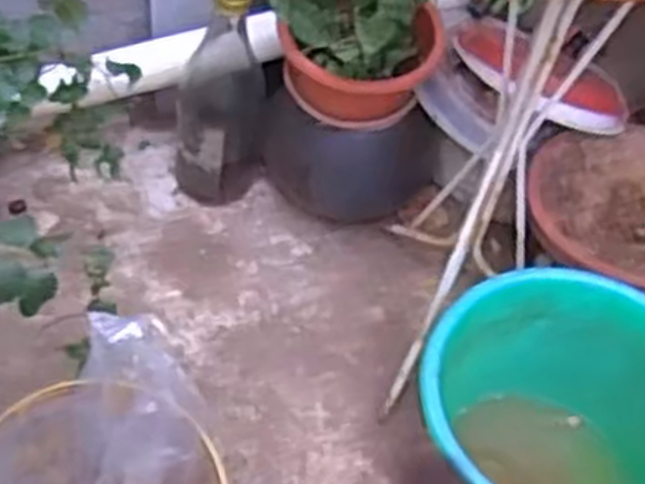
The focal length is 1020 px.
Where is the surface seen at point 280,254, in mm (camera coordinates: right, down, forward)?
(-65, 18, 1558)

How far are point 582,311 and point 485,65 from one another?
357 millimetres

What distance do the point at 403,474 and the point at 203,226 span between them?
1.545ft

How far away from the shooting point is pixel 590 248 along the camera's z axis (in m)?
1.32

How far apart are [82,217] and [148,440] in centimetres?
56.9

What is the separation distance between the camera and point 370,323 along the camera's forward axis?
1491mm

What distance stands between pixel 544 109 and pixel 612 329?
10.87 inches

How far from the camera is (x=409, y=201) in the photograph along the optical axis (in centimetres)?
160.0

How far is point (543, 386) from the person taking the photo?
4.494ft

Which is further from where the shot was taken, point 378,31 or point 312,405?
point 312,405

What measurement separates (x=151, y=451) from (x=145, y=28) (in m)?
0.72

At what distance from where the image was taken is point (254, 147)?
4.946 ft

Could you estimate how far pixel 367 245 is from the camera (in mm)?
1577

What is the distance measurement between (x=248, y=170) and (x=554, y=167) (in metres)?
0.46

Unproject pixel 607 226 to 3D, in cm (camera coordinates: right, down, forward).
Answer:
(36.9, -2.2, 137.2)

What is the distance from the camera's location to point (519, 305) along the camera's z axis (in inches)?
51.41

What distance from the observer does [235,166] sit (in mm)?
1530

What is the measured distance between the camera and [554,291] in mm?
1287

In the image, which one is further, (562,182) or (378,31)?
(562,182)

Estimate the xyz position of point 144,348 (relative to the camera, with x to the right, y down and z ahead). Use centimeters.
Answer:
(-18.1, 10.7, 102.8)
